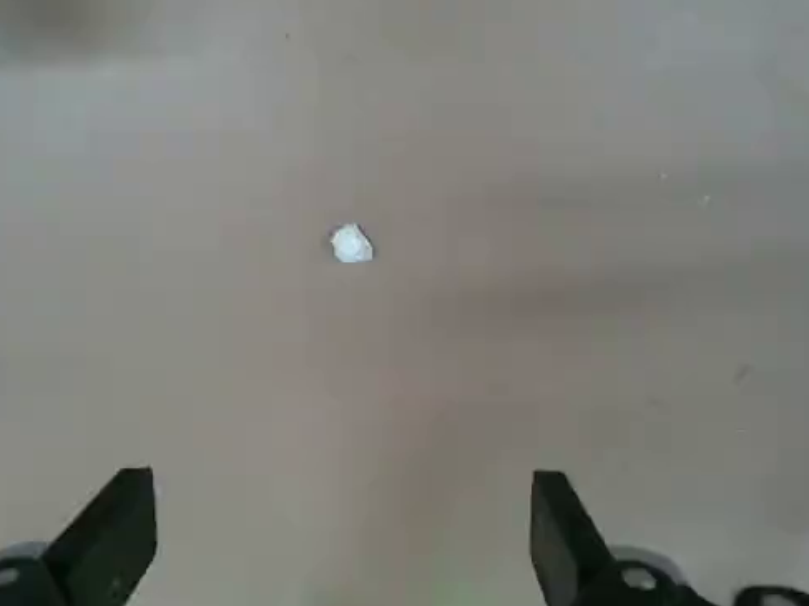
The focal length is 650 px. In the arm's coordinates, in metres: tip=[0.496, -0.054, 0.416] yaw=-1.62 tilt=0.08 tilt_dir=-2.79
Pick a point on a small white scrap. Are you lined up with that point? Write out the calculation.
Small white scrap: pixel (351, 244)
Spot straight below the gripper: (365, 236)
Offset right in the picture ≈ -0.013 m
Offset up in the picture ≈ -0.008 m
Picture right, in the arm's axes = (cos(yaw), sin(yaw)) = (cos(-1.62), sin(-1.62)) = (-0.049, -0.999)
Picture up, in the arm's axes = (-sin(yaw), cos(yaw)) = (0.999, -0.049)
Move = offset right * picture right + offset up * picture up = -0.013 * (-0.049, -0.999) + (-0.008) * (0.999, -0.049) = (-0.007, 0.013) m
Goal = tip + move = (0.496, -0.054) + (-0.007, 0.013) = (0.489, -0.041) m
Length of the move = sqrt((-0.007)^2 + 0.013^2) = 0.015 m
Lined up (within 0.02 m)? 0.015 < 0.02, so yes
